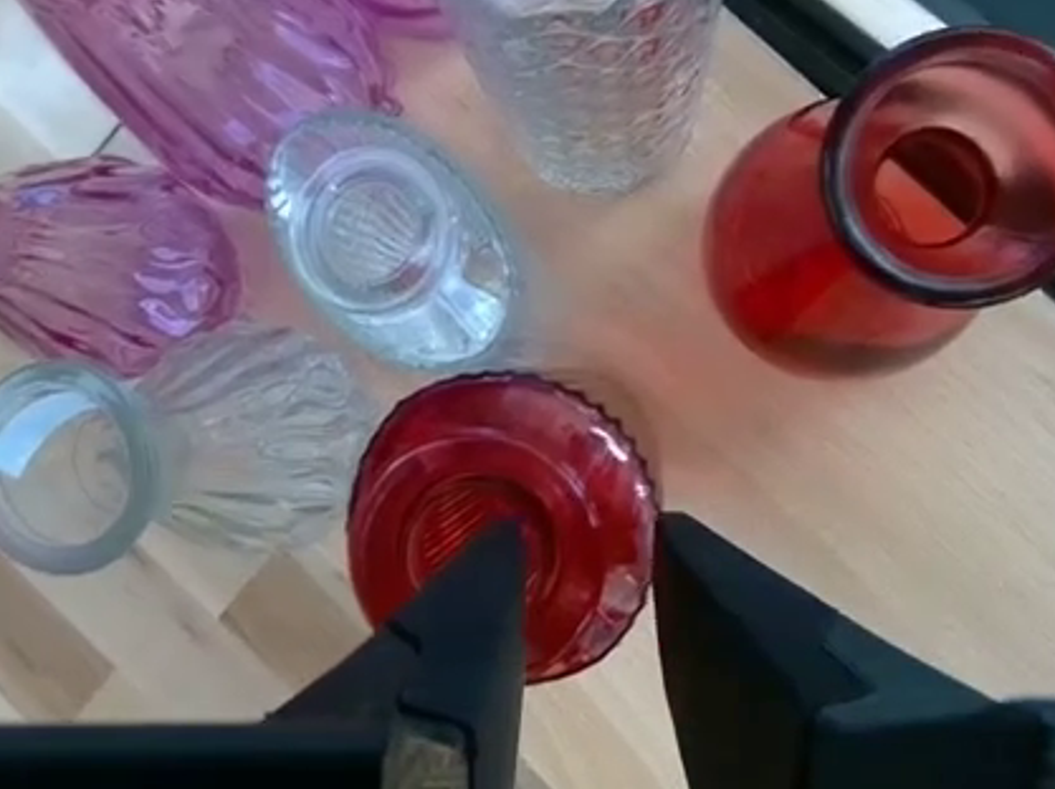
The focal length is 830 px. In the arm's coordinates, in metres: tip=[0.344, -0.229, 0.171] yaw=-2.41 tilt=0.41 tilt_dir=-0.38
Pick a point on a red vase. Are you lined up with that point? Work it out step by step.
Red vase: at (499, 448)
Going straight down, the gripper lands at: (595, 542)
Error right in the image ~ -0.013 m
Error up in the image ~ 0.013 m
Image right, in the arm's axes = (cos(yaw), sin(yaw)) = (cos(-2.41), sin(-2.41)) = (-0.744, -0.668)
Image up, in the arm's axes = (-sin(yaw), cos(yaw)) = (0.668, -0.744)
Move = error right * image right + error up * image up = -0.013 * (-0.744, -0.668) + 0.013 * (0.668, -0.744) = (0.018, -0.001) m
New position = tip + move = (0.344, -0.229) + (0.018, -0.001) = (0.362, -0.230) m
Length of the move = sqrt(0.018**2 + (-0.001)**2) = 0.018 m
Lined up (within 0.02 m)? 0.018 < 0.02, so yes
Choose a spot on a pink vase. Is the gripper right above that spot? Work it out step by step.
Pink vase: at (218, 44)
Going straight down, the gripper lands at: (595, 542)
Error right in the image ~ -0.089 m
Error up in the image ~ 0.101 m
Image right, in the arm's axes = (cos(yaw), sin(yaw)) = (cos(-2.41), sin(-2.41)) = (-0.744, -0.668)
Image up, in the arm's axes = (-sin(yaw), cos(yaw)) = (0.668, -0.744)
Move = error right * image right + error up * image up = -0.089 * (-0.744, -0.668) + 0.101 * (0.668, -0.744) = (0.134, -0.016) m
New position = tip + move = (0.344, -0.229) + (0.134, -0.016) = (0.478, -0.245) m
Length of the move = sqrt(0.134**2 + (-0.016)**2) = 0.135 m
Lined up (within 0.02 m)? 0.135 >= 0.02, so no
